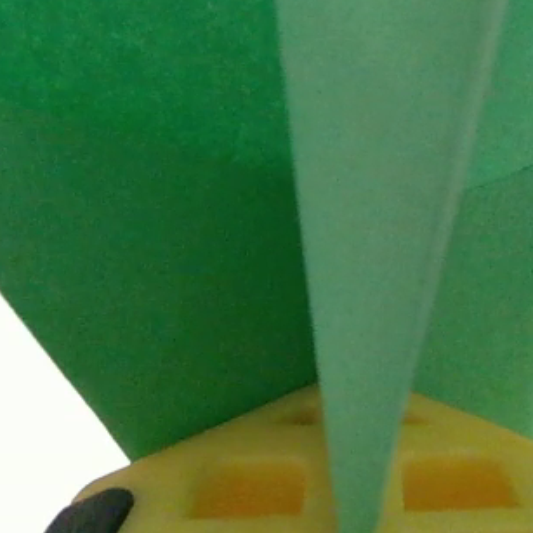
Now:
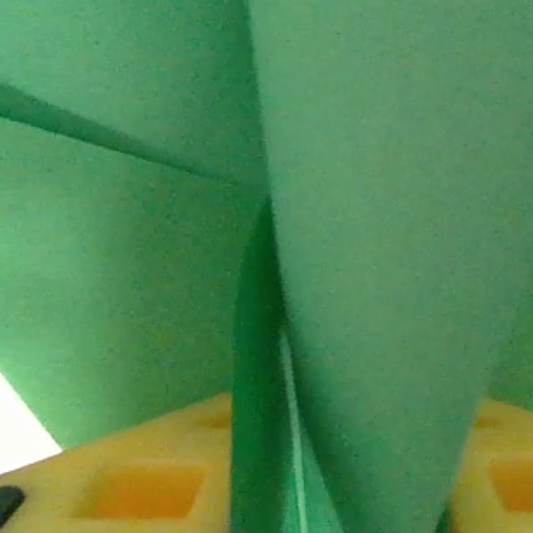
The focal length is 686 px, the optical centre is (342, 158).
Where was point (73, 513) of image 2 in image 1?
on the gripper
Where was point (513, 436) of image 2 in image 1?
on the gripper
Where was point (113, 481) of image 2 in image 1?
on the gripper
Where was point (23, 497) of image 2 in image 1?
on the gripper
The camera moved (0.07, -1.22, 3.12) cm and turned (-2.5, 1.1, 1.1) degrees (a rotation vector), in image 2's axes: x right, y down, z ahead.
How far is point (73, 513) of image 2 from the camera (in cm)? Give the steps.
In image 1: it moves with the camera, so can't triangulate
Depth by eye ≈ 6.1 cm
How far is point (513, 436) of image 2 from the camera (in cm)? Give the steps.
In image 1: it moves with the camera, so can't triangulate
Depth by eye ≈ 7.4 cm
